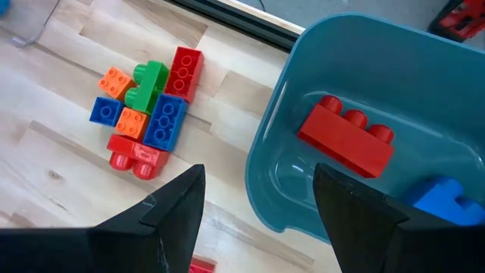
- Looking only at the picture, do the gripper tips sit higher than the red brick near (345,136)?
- No
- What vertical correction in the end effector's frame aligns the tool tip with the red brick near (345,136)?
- Down by 4.0cm
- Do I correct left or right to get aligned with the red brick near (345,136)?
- Right
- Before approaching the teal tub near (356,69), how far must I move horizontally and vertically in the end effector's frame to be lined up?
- Right by 10.7cm, up by 3.0cm
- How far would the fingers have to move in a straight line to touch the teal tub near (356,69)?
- 19.8cm
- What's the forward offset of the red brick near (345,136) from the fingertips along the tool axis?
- 15.1cm
